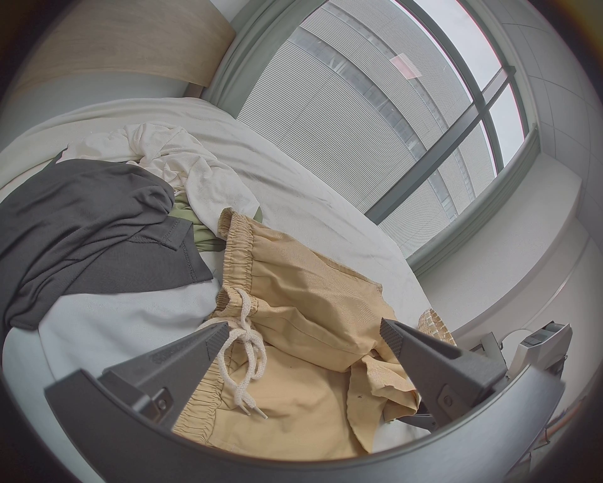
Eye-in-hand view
(1) What's the camera's distance to the spot at pixel (x=317, y=100), in m?
Solution: 0.871
(2) Can you tell how far the spot at pixel (x=361, y=286) is from the camera, in m?
Solution: 0.404
(3) Which is the more faraway one, the spot at pixel (x=247, y=237) or the spot at pixel (x=267, y=178)?
Solution: spot at pixel (x=267, y=178)
(4) How far is the spot at pixel (x=204, y=118) from where the picture was taken, in m?
Solution: 0.499
